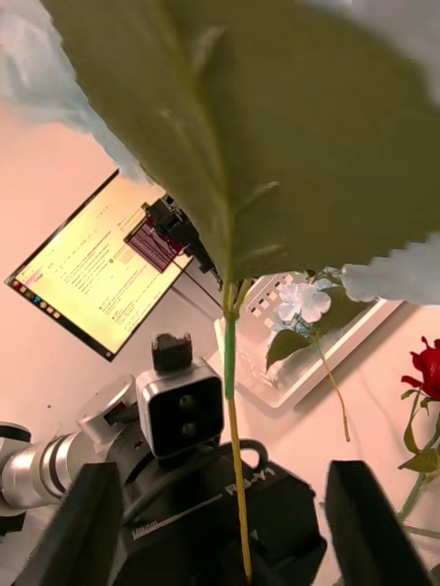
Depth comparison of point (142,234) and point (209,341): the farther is point (209,341).
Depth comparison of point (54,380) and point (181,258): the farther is point (54,380).
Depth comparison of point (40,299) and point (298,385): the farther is point (40,299).
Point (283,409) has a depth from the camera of 0.56 metres.
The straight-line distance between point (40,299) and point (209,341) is 1.16 metres.
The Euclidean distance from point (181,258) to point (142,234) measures 0.25 metres.
